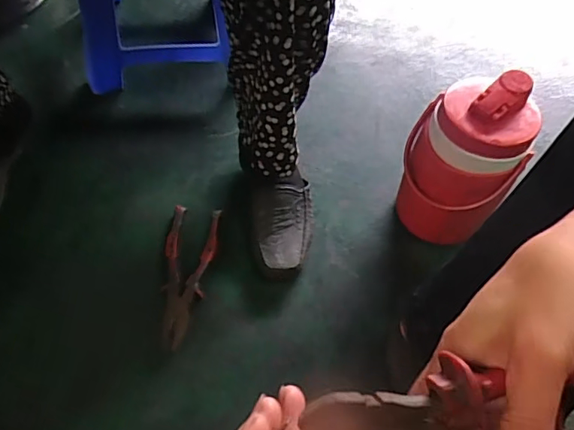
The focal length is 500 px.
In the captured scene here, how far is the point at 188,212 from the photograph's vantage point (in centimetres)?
67.9

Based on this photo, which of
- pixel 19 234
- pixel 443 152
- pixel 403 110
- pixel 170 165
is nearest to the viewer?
pixel 443 152

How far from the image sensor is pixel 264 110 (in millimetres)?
540

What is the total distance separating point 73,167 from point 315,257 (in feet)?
1.214

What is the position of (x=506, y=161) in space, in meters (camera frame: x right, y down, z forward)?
(0.234, -0.057, 0.546)

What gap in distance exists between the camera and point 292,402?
217 millimetres

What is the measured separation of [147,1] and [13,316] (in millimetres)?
641

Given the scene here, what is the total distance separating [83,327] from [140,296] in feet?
0.241

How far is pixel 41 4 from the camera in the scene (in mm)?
934

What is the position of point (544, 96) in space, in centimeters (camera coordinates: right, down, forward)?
(44.2, -20.3, 87.9)

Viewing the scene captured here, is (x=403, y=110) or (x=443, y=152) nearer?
(x=443, y=152)

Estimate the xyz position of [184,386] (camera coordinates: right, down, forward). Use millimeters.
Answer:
(-116, 194, 566)

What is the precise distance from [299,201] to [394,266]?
0.496ft

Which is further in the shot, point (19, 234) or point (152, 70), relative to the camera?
point (152, 70)

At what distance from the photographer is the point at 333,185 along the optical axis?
2.426ft

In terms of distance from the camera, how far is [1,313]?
0.588 meters

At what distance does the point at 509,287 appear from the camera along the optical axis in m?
0.222

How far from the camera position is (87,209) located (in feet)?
2.219

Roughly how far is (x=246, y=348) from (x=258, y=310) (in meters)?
0.048

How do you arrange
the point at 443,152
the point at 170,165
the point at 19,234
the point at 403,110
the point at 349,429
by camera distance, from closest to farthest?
the point at 349,429 → the point at 443,152 → the point at 19,234 → the point at 170,165 → the point at 403,110

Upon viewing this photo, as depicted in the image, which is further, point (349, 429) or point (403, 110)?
point (403, 110)

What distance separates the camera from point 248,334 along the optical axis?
60.0cm

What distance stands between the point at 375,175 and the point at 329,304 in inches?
8.81
